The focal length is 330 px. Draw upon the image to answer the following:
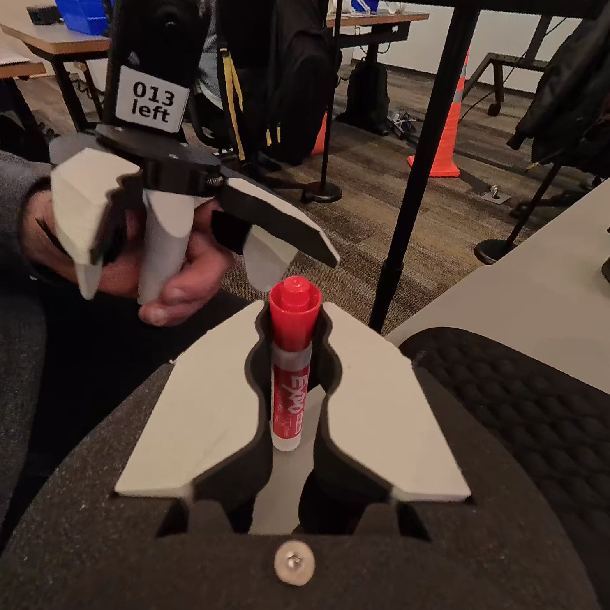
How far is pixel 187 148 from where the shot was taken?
0.23m

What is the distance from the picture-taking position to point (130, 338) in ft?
0.95

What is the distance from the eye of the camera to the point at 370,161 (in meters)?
2.59

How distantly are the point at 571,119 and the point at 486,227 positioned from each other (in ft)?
1.79

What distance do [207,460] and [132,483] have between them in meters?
0.01

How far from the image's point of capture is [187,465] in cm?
6.2

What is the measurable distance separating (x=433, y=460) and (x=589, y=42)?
200.8 cm

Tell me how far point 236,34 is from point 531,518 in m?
1.47

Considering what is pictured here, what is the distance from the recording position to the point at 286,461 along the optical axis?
7.49 inches

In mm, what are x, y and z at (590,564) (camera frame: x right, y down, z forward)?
(130, 120, 145)

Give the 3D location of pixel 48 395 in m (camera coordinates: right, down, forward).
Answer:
(-0.195, 0.070, 0.237)

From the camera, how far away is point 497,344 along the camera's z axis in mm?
246

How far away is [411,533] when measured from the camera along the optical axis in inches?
2.29

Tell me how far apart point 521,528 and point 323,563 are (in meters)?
0.04

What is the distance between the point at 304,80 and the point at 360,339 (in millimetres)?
1320

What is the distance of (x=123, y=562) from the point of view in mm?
44

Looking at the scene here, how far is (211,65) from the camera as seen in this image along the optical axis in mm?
1262

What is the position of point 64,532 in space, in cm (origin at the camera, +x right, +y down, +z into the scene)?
(-4.0, 3.8, 5.0)
